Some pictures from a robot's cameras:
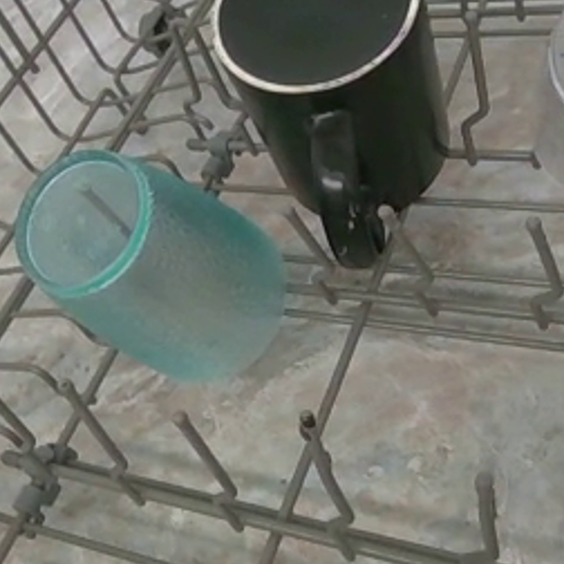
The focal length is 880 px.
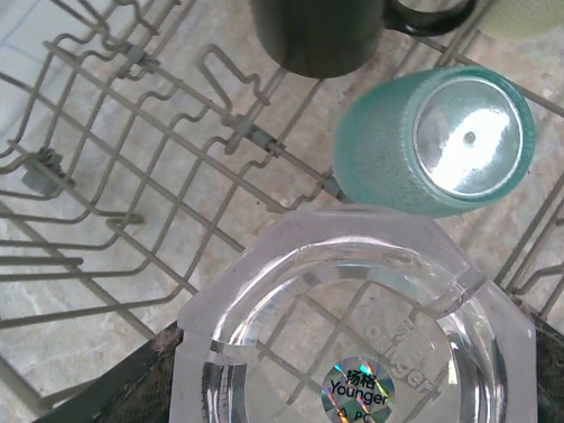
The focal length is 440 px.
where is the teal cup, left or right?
Right.
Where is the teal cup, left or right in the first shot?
Left.
